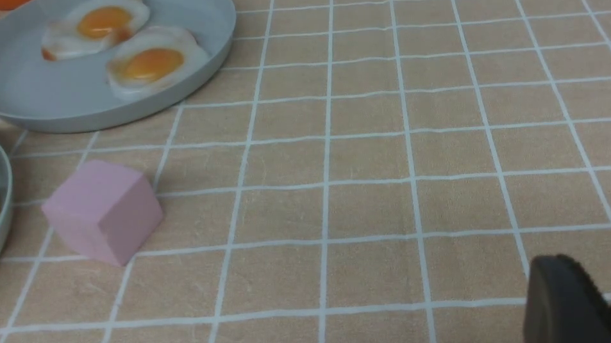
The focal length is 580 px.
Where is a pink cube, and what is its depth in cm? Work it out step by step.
Position in the image: (102, 210)
Endpoints: (71, 248), (140, 172)
Apparent size = √((140 − 71)² + (248 − 172)²) = 103 px
Actual size ≈ 5.1 cm
Depth = focal length × actual size / apparent size = 580 × 5.1 / 103 = 28.7 cm
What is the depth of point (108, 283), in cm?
27.9
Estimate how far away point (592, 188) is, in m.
0.302
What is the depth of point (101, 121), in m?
0.353
